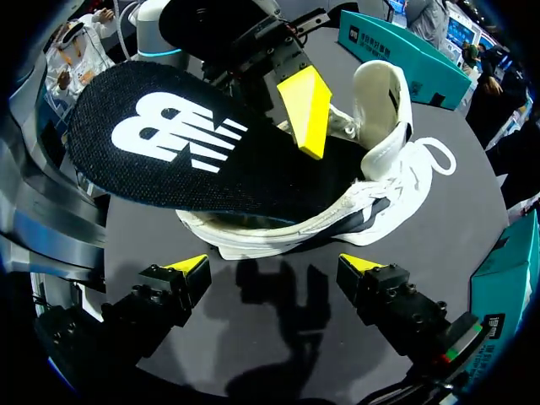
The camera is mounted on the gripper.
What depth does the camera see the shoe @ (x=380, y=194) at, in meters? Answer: 0.109 m.
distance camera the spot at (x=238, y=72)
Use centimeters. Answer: 10.8 cm.
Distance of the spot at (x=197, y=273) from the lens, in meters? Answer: 0.087 m.
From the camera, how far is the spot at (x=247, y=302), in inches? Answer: 6.6 in.
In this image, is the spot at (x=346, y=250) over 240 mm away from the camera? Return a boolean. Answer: False
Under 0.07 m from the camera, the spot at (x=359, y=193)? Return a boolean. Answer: False
